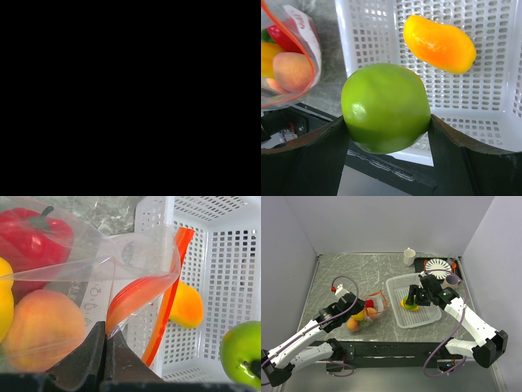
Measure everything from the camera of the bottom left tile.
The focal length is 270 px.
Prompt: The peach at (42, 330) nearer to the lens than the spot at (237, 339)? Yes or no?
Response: yes

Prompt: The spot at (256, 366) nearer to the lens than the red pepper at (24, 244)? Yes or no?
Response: no

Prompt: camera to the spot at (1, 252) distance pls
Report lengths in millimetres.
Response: 228 mm

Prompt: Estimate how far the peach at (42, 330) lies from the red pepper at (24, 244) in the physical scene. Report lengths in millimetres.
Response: 78 mm

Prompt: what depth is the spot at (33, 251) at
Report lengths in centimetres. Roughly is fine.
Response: 24 cm

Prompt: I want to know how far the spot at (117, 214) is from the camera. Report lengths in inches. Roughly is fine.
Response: 16 in

